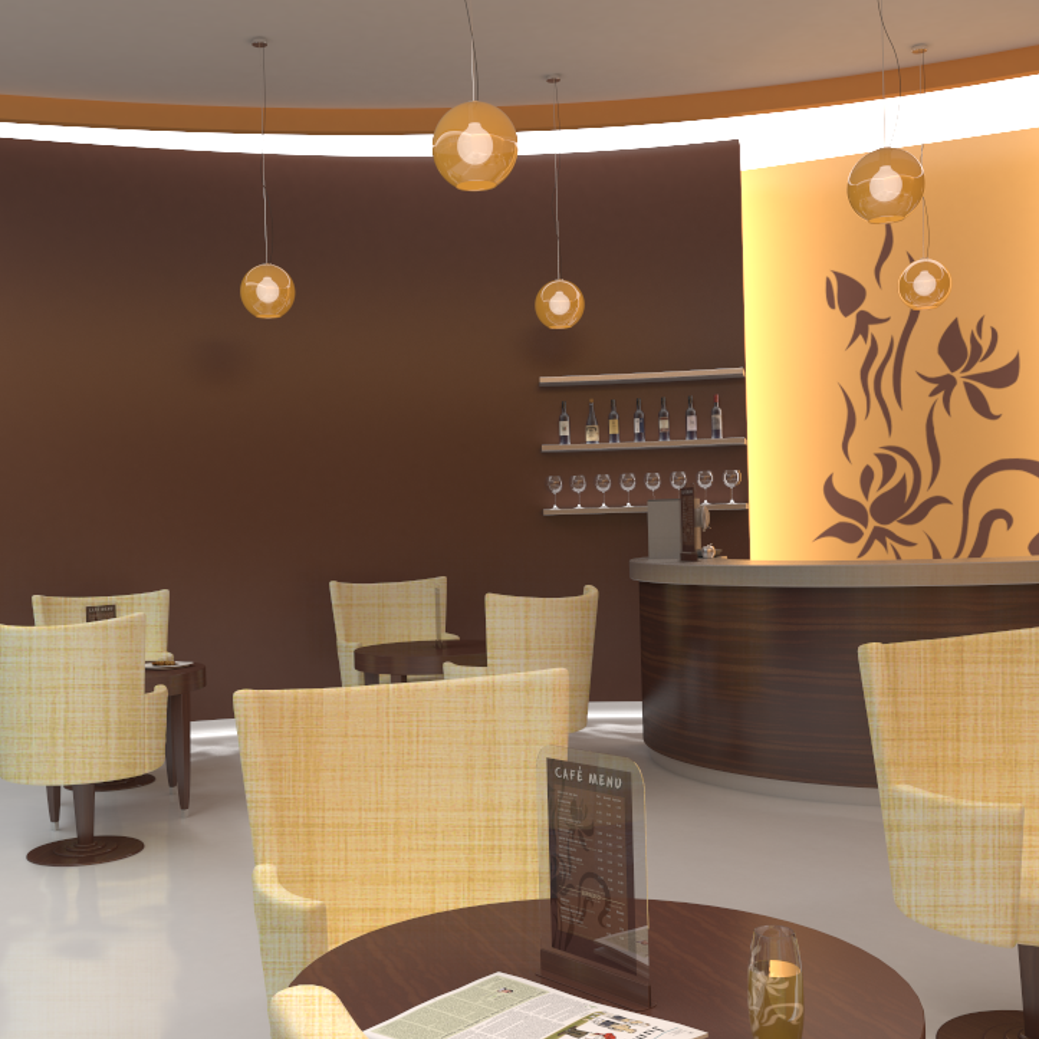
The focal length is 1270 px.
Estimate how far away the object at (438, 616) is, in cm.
679.5
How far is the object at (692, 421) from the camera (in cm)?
836.0
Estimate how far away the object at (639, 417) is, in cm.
842.6
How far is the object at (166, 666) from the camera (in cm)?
619.5
